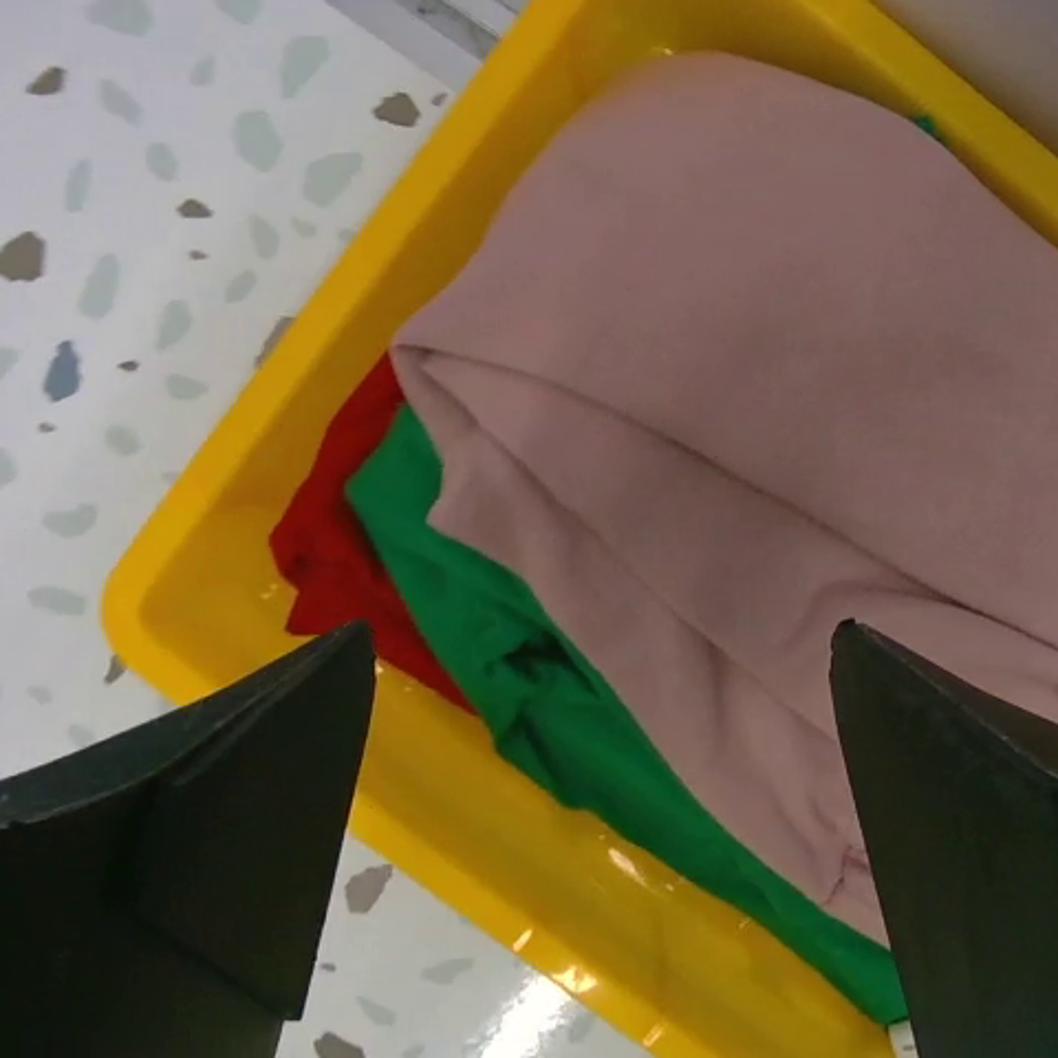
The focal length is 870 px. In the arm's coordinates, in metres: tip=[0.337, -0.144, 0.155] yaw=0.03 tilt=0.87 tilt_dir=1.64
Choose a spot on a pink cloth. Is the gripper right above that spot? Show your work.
Pink cloth: at (754, 384)
Going straight down, the gripper lands at: (613, 616)
Offset right in the picture: about 0.032 m
Offset up in the picture: about 0.053 m
Picture right, in the arm's axes = (cos(yaw), sin(yaw)) = (cos(0.03), sin(0.03)) = (1.000, 0.030)
Picture up, in the arm's axes = (-sin(yaw), cos(yaw)) = (-0.030, 1.000)
Move = offset right * picture right + offset up * picture up = 0.032 * (1.000, 0.030) + 0.053 * (-0.030, 1.000) = (0.030, 0.054) m
Target = tip + move = (0.337, -0.144) + (0.030, 0.054) = (0.367, -0.090) m
Length of the move = sqrt(0.030^2 + 0.054^2) = 0.062 m
Lined up (within 0.02 m)? 0.062 >= 0.02, so no
